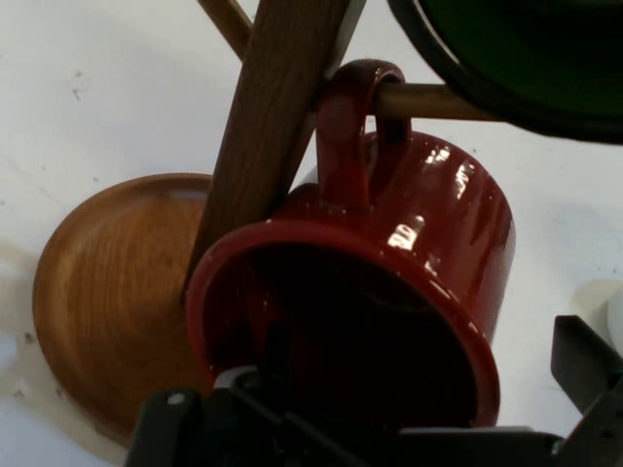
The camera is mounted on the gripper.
<question>Please compare the green mug seen at (526,49) and pixel (501,197) and say which is nearer to the camera.</question>
<answer>green mug seen at (526,49)</answer>
<question>Check whether the distance from the camera to pixel (386,303) is below 6 inches. Return a boolean.</question>
<answer>False</answer>
<question>So is the wooden mug tree seen at (274,118) further from the camera than 3 inches, would you say? Return a boolean.</question>
<answer>True</answer>
<question>nearer the camera? pixel (8,385) or the red mug seen at (409,253)</question>
<answer>red mug seen at (409,253)</answer>
<question>How far is pixel (251,175) from where the picture was taken (inches)? Digits only.</question>
<answer>7.8</answer>
